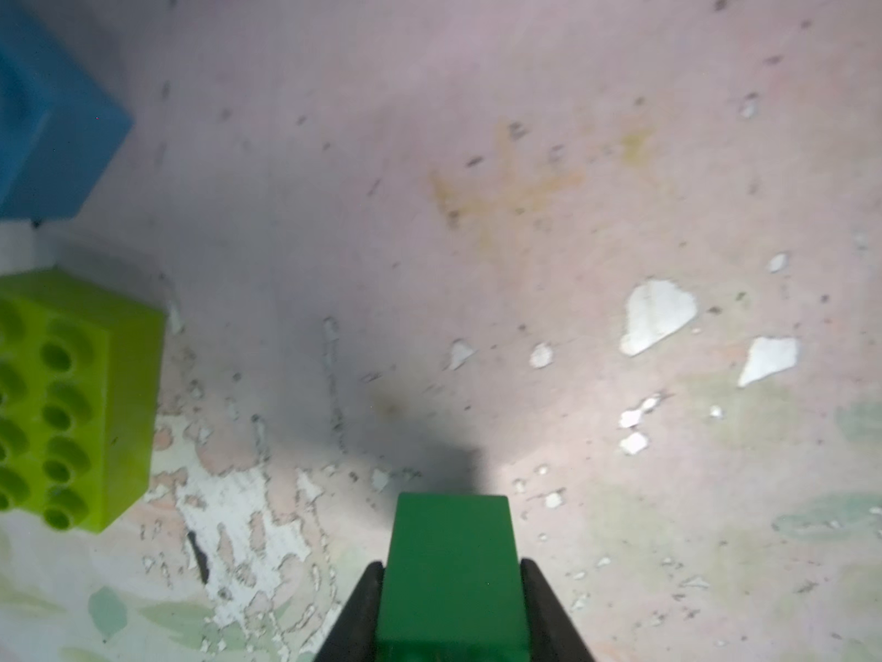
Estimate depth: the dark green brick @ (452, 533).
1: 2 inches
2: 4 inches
2

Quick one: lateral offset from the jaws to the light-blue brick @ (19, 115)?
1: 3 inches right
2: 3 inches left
2

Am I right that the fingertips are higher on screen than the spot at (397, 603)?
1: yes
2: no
1

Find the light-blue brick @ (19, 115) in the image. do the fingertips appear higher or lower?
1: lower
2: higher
1

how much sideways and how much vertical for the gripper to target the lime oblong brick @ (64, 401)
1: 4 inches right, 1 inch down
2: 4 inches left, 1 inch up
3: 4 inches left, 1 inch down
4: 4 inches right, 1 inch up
2

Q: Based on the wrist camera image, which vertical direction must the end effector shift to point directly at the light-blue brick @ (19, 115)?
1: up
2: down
1

